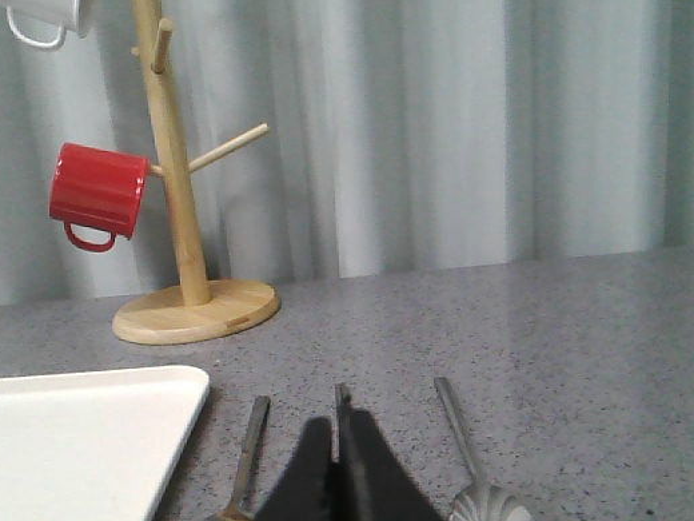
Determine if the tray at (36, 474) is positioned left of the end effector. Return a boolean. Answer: true
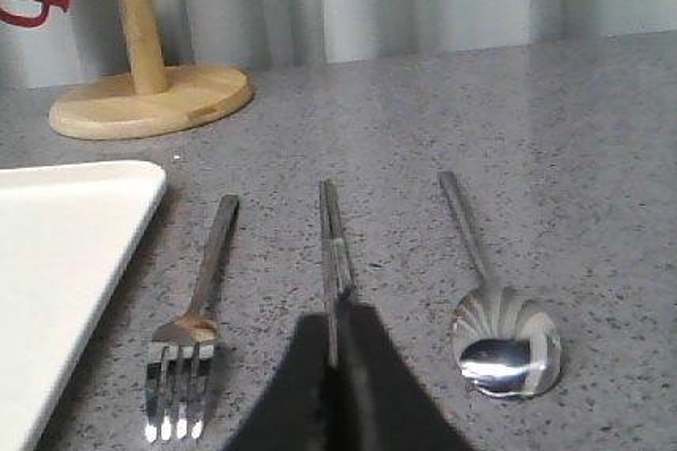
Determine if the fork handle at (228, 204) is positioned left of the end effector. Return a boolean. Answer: true
